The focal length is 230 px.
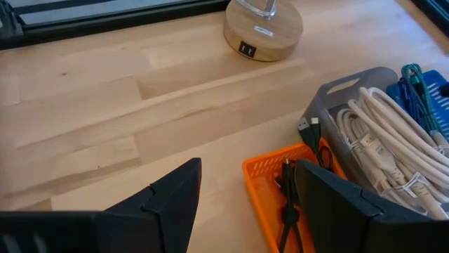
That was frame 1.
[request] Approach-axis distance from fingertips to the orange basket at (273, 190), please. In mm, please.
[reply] 157
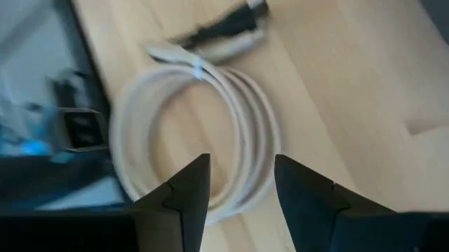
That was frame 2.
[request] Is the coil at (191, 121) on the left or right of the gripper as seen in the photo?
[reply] left
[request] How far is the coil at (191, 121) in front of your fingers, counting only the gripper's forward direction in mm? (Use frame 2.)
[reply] 110
